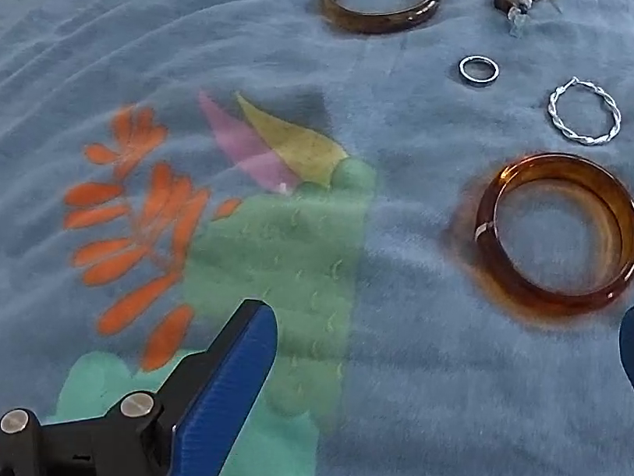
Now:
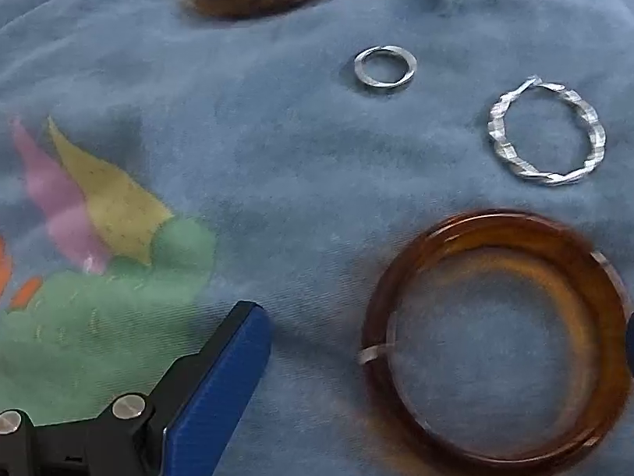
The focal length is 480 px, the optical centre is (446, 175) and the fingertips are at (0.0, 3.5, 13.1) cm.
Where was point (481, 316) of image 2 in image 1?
[546, 216]
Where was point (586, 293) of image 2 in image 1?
[610, 207]
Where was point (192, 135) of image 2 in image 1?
[359, 106]
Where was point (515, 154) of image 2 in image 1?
[563, 125]
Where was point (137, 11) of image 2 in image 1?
[288, 23]
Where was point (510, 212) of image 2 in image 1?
[563, 155]
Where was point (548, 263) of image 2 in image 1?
[586, 189]
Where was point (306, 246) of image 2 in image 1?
[439, 173]
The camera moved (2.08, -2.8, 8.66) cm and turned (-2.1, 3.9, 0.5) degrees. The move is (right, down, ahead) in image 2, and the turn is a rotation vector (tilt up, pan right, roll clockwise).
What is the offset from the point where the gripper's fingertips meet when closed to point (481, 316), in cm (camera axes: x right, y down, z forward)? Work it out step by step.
Match in image 1: (546, 216)
Lens distortion: small
With the camera's turn undone = (546, 216) rotated by (2.1, -3.9, -0.5) degrees = (512, 197)
Parallax in y = 197 − 316 = -119 px
Pixels from centre = 197 − 175 = 22 px
Depth = (focal length × move down − pixels from centre × move ahead) / parallax = (480 × (-2.8) − 22 × 8.66) / (-119) = (-1344 − 190.52) / (-119) = -1534.52 / (-119) = 12.9 cm
Right of the camera = (x − centre x) × depth / focal length = (481 − 446) × 12.9 / 480 = 0.9 cm
Down from the camera = (y − centre y) × depth / focal length = (316 − 175) × 12.9 / 480 = 3.8 cm
Offset = (right, down, depth) − fingertips = (0.9, 3.8, 12.9) − (0.0, 3.5, 13.1) = (0.9, 0.3, -0.2) cm
Between the fingers? yes
